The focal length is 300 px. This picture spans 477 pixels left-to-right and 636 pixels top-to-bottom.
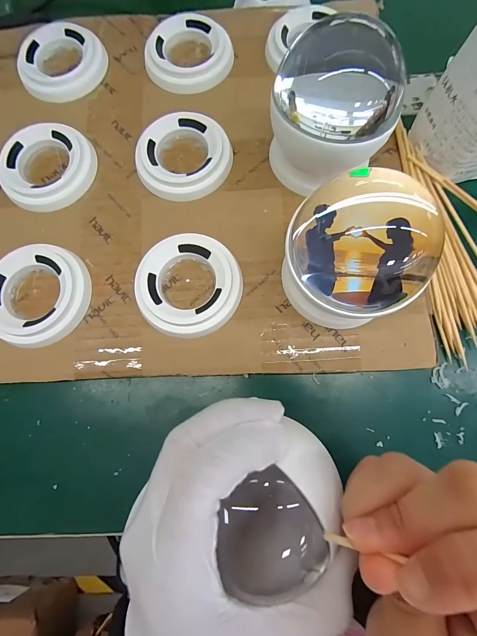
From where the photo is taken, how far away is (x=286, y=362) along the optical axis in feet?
0.635

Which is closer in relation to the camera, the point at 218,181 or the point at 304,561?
the point at 304,561

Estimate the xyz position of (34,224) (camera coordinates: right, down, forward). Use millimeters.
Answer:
(-155, -71, 226)

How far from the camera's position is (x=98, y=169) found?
0.761 ft

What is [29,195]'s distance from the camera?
8.72 inches

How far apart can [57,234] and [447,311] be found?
0.284m

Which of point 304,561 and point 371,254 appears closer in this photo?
point 304,561

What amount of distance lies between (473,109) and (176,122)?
196mm

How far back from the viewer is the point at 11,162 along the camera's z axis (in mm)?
226

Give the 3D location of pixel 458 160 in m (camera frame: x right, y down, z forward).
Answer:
(0.149, -0.107, 0.202)

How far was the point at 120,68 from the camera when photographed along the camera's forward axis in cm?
25.3

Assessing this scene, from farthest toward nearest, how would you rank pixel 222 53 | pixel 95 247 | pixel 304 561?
1. pixel 222 53
2. pixel 95 247
3. pixel 304 561

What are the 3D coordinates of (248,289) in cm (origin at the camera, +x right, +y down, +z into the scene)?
(0.7, -2.0, 20.7)

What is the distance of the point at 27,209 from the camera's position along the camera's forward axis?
0.736 feet

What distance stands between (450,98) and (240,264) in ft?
0.555

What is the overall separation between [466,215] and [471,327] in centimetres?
8.3

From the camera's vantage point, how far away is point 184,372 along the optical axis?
0.650ft

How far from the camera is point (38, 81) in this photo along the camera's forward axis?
246 millimetres

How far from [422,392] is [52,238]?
0.283 metres

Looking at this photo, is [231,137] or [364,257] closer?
[364,257]

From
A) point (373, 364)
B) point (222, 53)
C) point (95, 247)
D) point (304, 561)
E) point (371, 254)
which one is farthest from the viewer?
point (222, 53)

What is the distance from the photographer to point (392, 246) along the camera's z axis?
0.167 metres

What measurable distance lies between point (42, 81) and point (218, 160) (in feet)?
0.554
